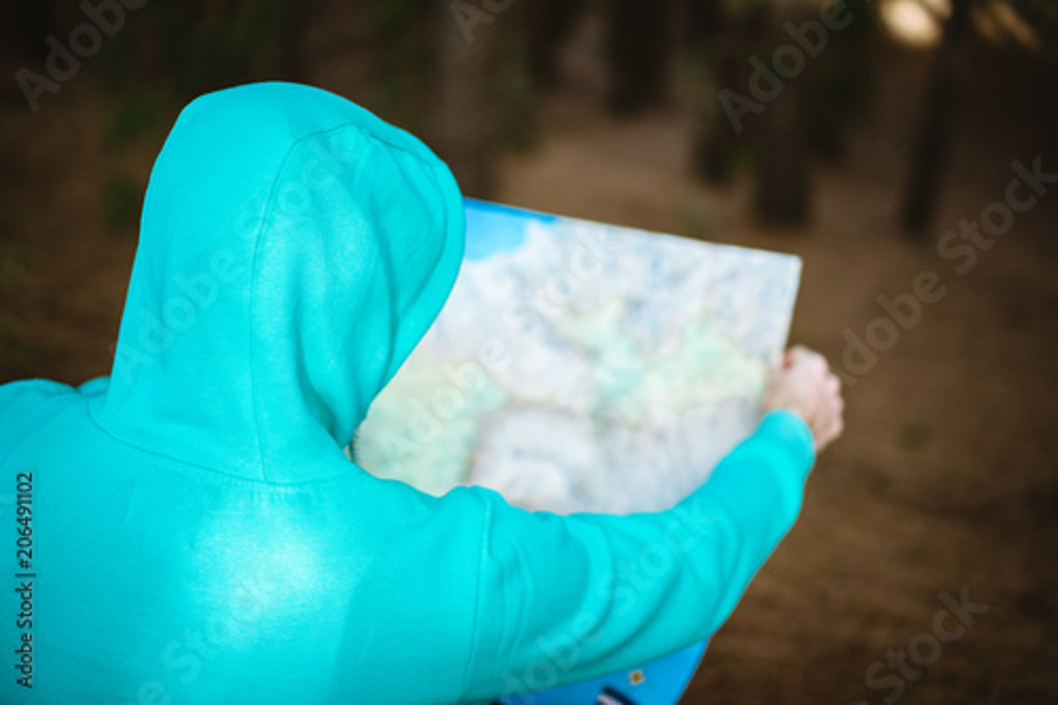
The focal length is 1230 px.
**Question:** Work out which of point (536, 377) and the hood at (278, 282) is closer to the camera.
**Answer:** The hood at (278, 282).

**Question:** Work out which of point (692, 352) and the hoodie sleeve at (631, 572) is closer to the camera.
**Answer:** The hoodie sleeve at (631, 572).

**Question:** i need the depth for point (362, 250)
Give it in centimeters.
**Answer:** 111.8 cm.

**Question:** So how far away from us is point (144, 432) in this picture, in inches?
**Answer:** 43.4 in.

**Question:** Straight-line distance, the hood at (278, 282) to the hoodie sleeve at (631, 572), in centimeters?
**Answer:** 44.1 cm.

